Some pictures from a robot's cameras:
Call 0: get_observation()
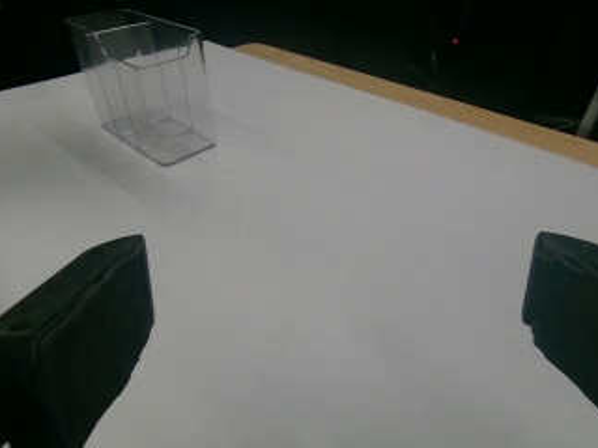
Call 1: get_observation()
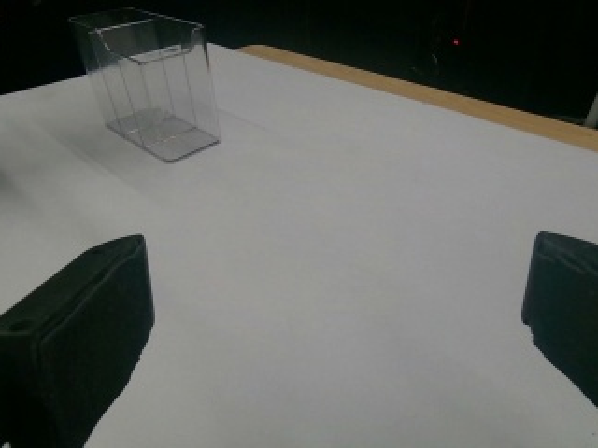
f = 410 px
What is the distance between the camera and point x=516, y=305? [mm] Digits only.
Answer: 220
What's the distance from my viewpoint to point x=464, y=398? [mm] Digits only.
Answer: 179
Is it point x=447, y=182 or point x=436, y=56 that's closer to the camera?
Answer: point x=447, y=182
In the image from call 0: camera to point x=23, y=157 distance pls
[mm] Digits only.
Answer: 366
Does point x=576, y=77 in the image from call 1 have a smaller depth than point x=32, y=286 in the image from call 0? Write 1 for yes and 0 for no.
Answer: 0
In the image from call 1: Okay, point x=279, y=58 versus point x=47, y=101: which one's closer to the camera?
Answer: point x=47, y=101
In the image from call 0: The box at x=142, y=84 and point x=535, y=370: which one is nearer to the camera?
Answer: point x=535, y=370
